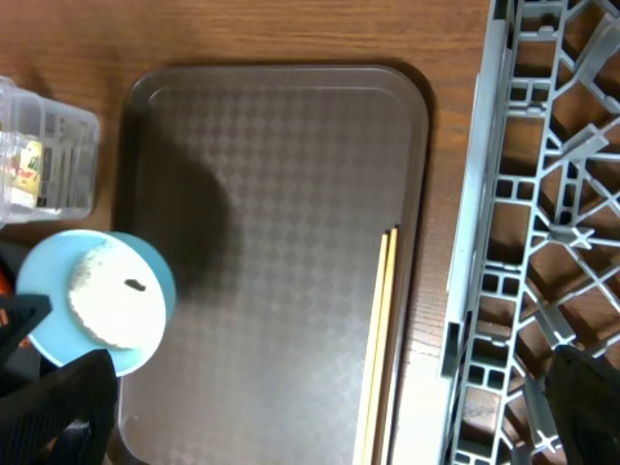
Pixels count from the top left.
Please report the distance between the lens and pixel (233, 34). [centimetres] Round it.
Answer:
Around 39 cm.
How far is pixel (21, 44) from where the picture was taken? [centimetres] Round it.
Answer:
I'd estimate 50 cm.
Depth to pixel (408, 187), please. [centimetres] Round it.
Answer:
32 cm.
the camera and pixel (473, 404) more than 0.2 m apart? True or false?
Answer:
true
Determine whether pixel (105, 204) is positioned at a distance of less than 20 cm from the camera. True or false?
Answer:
false
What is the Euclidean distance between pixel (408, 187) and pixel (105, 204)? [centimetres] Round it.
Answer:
It's about 32 cm.
